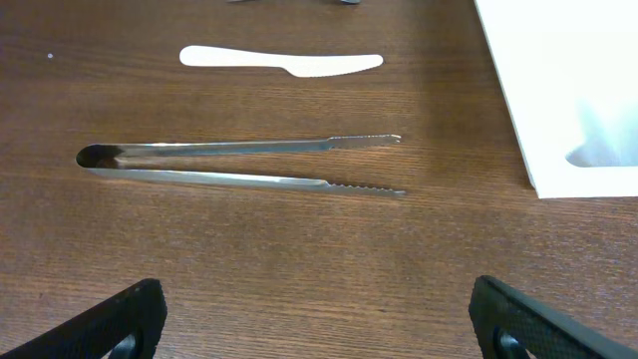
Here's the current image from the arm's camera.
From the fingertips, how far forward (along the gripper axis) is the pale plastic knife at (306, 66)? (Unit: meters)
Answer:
0.210 m
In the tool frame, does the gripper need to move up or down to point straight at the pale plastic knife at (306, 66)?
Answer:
up
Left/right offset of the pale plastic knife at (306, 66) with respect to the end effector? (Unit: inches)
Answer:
0.4 in to the left
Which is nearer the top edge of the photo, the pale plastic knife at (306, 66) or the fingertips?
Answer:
the pale plastic knife at (306, 66)
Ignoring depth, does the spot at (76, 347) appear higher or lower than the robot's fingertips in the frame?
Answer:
lower
